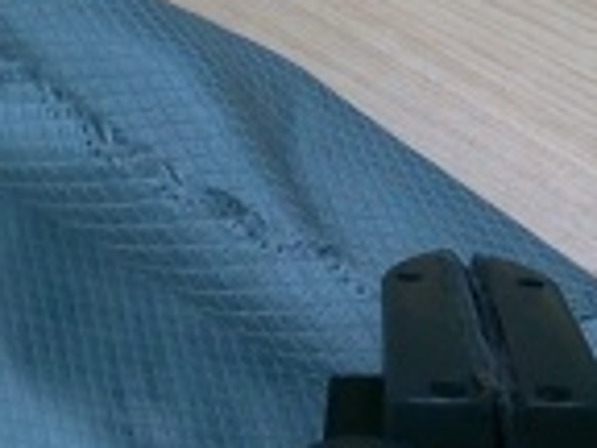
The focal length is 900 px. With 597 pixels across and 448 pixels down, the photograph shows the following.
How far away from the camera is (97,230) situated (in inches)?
5.14

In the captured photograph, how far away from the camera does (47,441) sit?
159mm

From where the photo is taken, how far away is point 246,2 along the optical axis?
8.86 inches

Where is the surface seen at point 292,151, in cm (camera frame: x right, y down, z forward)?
(-0.1, -1.2, 15.6)

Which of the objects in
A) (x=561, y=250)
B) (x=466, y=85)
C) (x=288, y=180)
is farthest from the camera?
(x=466, y=85)

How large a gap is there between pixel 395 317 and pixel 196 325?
0.291ft

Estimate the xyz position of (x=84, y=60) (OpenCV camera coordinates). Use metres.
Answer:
(-0.033, -0.025, 0.147)

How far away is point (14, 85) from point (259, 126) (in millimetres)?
37

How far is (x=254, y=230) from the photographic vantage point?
12.2 cm

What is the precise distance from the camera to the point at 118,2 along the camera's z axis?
0.518ft

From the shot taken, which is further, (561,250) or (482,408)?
(561,250)

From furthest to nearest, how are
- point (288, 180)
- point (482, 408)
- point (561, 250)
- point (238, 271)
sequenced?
point (561, 250) → point (288, 180) → point (238, 271) → point (482, 408)

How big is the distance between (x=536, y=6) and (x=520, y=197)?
0.06 metres

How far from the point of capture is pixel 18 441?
16.0cm

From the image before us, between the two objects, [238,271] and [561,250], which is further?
[561,250]

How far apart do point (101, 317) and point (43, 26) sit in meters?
0.05

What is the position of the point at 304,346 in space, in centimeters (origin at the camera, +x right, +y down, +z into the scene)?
(0.1, 1.6, 11.5)

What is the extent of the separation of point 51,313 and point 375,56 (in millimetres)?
90

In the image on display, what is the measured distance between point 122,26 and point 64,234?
5.0 centimetres

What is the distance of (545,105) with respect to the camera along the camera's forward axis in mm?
190

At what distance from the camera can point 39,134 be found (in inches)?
5.27

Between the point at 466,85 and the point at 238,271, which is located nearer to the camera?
the point at 238,271

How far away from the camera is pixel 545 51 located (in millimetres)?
199
